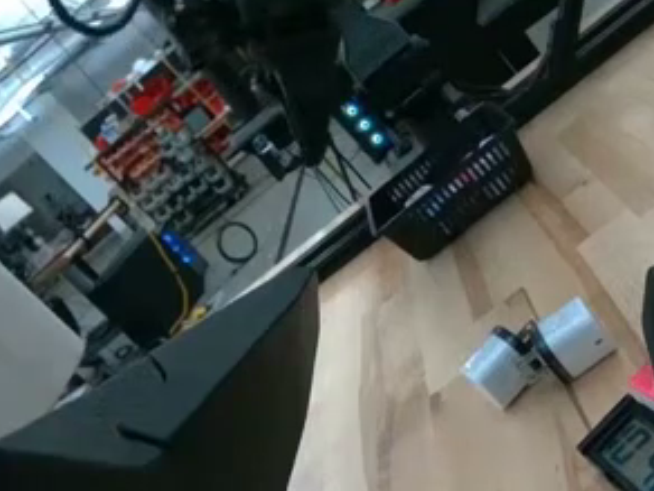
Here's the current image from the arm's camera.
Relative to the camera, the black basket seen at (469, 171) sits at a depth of 62 centimetres.
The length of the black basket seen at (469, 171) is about 14 centimetres.
